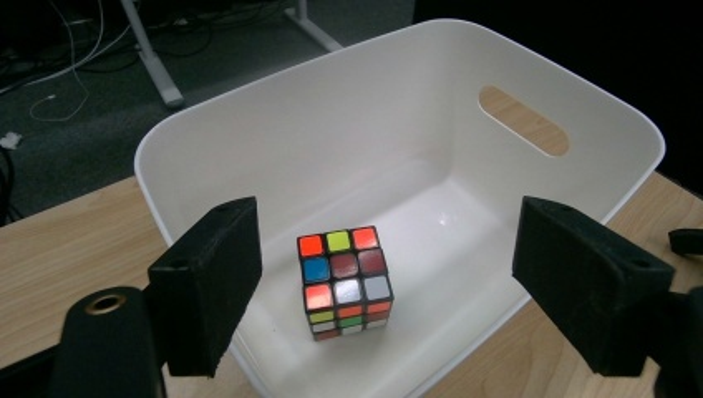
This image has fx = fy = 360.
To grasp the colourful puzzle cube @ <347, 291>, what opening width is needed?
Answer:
Roughly 2.2 in
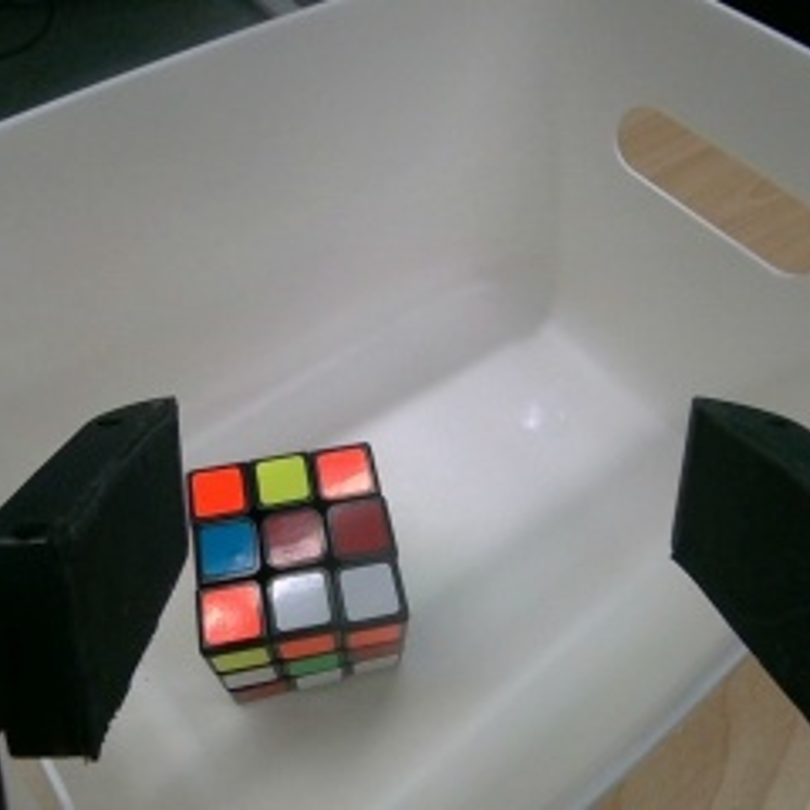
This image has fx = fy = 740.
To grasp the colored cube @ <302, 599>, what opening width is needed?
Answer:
Roughly 2.1 in
